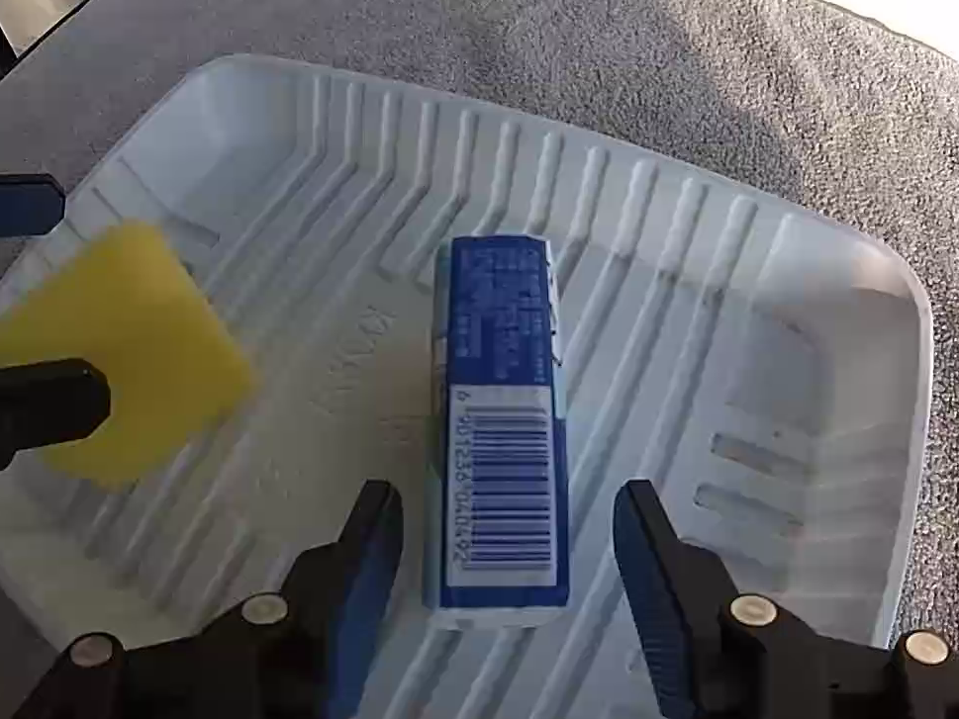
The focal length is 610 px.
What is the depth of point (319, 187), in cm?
20.5
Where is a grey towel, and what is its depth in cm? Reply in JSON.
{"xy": [900, 102], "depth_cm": 23.6}
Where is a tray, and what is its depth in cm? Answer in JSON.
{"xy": [850, 349], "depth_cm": 15.5}
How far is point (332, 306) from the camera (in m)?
0.180
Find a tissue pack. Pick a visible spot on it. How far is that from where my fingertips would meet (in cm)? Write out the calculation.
Where the fingertips would meet: at (509, 508), depth ≈ 12.9 cm
Tissue pack: at (499, 428), depth ≈ 10.5 cm
Ahead = object depth - fingertip depth = 10.5 - 12.9 = -2.4 cm
Right of the fingertips ≈ -0.2 cm
Down from the fingertips ≈ -2.1 cm
Distance = sqrt(ahead^2 + right^2 + down^2) = sqrt((-2.4)^2 + (-0.2)^2 + (-2.1)^2) = 3.2 cm
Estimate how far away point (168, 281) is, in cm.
12.1
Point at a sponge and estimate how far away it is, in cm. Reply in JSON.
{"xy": [128, 349], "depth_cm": 11.9}
